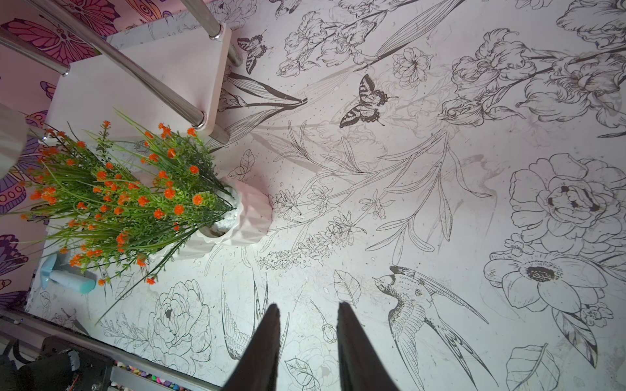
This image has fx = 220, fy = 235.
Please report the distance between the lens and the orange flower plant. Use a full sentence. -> The orange flower plant lies at roughly 260 millimeters from the camera.
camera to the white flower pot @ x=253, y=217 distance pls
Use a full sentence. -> The camera sees the white flower pot @ x=253, y=217 at a depth of 303 millimeters.
